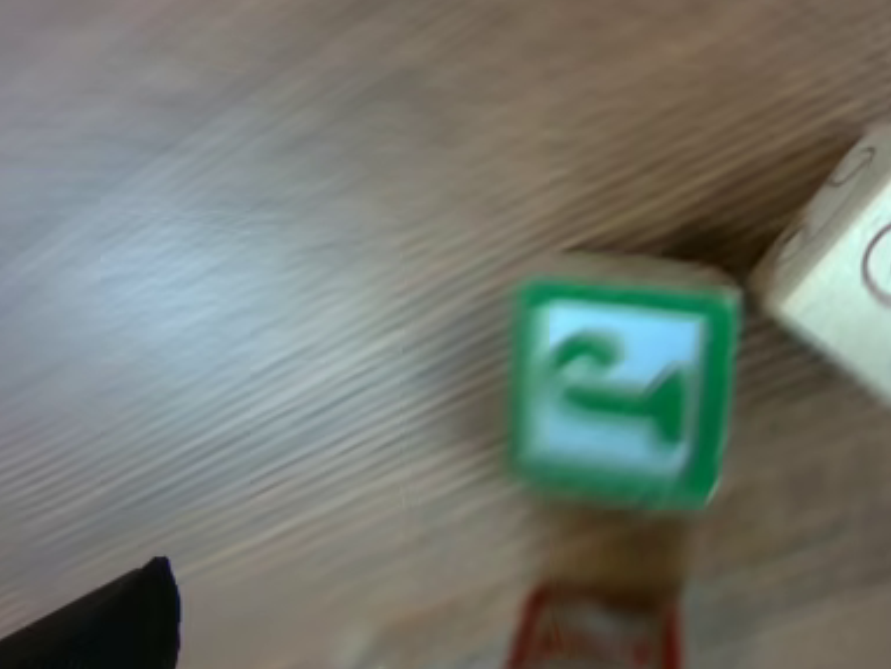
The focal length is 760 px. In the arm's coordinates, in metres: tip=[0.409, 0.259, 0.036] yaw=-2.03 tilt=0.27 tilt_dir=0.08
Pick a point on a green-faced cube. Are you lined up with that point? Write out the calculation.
Green-faced cube: pixel (630, 319)
Spot straight below the gripper: (578, 472)
Gap right in the image ≈ 0.010 m
Gap up in the image ≈ 0.034 m
Image right, in the arm's axes = (cos(yaw), sin(yaw)) = (cos(-2.03), sin(-2.03)) = (-0.443, -0.896)
Image up, in the arm's axes = (-sin(yaw), cos(yaw)) = (0.896, -0.443)
Move = gap right · image right + gap up · image up = 0.010 · (-0.443, -0.896) + 0.034 · (0.896, -0.443) = (0.026, -0.024) m
Goal = tip + move = (0.409, 0.259) + (0.026, -0.024) = (0.435, 0.235) m
Length of the move = √(0.026² + (-0.024)²) = 0.035 m
Lined up (within 0.02 m)? 0.035 ≥ 0.02, so no
